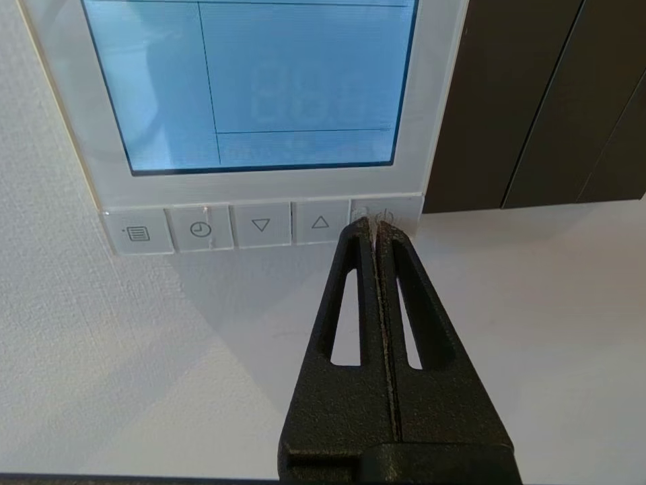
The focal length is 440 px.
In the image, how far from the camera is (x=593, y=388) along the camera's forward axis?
0.824 ft

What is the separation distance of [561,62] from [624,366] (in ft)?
0.684

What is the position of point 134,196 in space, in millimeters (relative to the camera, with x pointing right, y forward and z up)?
(-45, 106, 11)

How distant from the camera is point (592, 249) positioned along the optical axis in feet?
0.557

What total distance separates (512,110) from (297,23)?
6.3 centimetres

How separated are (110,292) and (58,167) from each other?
0.152 feet

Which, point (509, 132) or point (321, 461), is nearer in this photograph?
point (321, 461)

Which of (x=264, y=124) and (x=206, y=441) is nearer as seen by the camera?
(x=264, y=124)

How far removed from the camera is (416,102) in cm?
10.1

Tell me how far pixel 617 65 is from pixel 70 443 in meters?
0.248

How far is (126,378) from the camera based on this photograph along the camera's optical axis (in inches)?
6.88

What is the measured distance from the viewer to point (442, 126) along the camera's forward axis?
11.6cm

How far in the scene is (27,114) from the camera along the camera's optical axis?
4.20 inches

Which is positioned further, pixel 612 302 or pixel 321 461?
pixel 612 302

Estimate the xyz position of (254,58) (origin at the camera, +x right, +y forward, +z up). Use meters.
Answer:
(-0.014, 0.090, 0.038)

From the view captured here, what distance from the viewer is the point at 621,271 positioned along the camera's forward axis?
0.597 feet

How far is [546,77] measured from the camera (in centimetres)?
11.1

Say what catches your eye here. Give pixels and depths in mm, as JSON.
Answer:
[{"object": "wall control panel", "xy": [256, 100], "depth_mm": 96}, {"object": "dark switch plate", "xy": [553, 100], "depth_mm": 116}]
